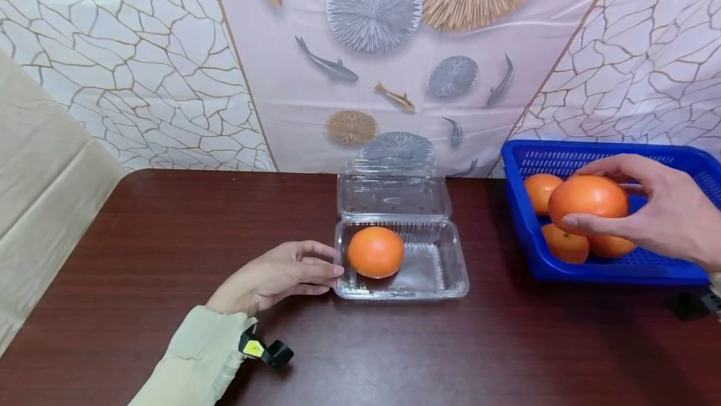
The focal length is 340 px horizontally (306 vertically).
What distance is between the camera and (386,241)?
45.4 centimetres

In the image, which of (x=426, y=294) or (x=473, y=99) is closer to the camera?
(x=426, y=294)

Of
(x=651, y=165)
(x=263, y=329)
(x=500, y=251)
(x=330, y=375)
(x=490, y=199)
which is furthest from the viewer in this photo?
(x=490, y=199)

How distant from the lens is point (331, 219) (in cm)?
58.4

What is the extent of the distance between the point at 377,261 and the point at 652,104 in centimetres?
46.6

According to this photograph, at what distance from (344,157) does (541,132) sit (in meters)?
0.324

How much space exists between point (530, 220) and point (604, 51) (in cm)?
24.0

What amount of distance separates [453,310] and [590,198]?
23.0 cm

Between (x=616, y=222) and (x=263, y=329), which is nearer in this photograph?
(x=616, y=222)

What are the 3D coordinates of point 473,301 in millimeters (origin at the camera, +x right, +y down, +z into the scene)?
(160, 154, 471)

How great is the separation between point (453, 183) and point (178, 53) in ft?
1.572

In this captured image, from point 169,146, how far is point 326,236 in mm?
307

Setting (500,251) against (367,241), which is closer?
(367,241)

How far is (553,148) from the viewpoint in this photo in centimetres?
54.9

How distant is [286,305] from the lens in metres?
0.479

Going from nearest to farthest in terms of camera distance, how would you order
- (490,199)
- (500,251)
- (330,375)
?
(330,375) < (500,251) < (490,199)

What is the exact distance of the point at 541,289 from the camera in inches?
19.22

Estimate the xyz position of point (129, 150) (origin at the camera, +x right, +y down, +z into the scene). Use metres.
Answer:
(-0.395, -0.100, 0.606)

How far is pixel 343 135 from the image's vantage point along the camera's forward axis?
1.770ft

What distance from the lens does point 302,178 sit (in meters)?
0.649

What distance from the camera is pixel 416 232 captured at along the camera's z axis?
1.690 ft

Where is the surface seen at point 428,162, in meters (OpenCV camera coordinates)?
(0.118, -0.077, 0.592)

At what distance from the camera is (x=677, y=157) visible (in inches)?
21.46
